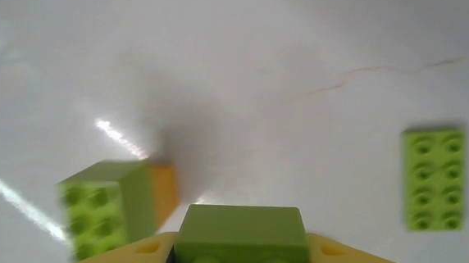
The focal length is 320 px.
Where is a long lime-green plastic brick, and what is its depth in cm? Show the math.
Pixel: (108, 201)
Endpoints: (67, 214), (152, 198)
Size in the image = sqrt((152 - 67)^2 + (214 - 198)^2) = 86 px
Real size: about 4.7 cm
Distance = focal length * real size / size in the image = 320 * 4.7 / 86 = 17.5 cm
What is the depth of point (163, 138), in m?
0.229
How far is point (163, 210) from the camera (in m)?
0.215
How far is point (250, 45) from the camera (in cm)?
20.5
